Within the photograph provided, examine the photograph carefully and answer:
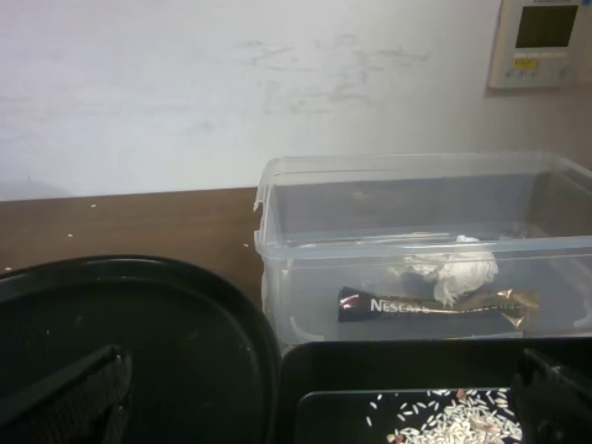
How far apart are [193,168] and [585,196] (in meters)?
0.504

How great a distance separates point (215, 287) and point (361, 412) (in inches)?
6.77

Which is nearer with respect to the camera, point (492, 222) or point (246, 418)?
point (246, 418)

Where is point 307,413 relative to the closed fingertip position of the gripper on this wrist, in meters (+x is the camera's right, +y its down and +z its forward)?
(0.003, 0.096, 0.178)

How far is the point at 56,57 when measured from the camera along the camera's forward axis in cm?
52.9

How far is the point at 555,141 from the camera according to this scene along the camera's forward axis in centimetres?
64.0

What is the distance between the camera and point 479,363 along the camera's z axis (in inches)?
10.85

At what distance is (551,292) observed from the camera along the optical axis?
0.312 meters

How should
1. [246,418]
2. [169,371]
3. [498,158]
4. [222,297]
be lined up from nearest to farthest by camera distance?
[246,418], [169,371], [222,297], [498,158]

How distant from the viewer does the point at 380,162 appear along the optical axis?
0.433m

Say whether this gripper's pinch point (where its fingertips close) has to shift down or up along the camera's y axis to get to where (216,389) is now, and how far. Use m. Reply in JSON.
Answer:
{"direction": "down", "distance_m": 0.086}

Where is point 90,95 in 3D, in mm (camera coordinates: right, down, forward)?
(-277, -171, 555)

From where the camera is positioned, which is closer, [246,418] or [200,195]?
[246,418]

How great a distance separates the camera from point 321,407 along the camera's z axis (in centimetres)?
27.5

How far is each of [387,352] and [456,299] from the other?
0.078m

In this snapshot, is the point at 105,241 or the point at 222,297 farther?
the point at 105,241

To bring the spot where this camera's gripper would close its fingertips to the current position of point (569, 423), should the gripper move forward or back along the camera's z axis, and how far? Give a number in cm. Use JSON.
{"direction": "back", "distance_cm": 2.3}

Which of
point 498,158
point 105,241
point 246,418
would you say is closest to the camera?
point 246,418

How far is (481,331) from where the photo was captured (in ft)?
1.023

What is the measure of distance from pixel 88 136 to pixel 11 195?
0.517 ft

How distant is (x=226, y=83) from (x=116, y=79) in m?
0.144

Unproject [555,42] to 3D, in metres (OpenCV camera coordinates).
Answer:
(0.379, -0.262, 0.556)

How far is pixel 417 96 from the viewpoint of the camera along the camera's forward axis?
58.5 centimetres

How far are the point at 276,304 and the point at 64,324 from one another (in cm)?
19.3

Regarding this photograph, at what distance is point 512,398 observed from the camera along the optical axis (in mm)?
266

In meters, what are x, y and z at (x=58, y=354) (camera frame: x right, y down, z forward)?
(-0.191, 0.107, 0.332)

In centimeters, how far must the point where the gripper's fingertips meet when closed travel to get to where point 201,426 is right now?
21.1
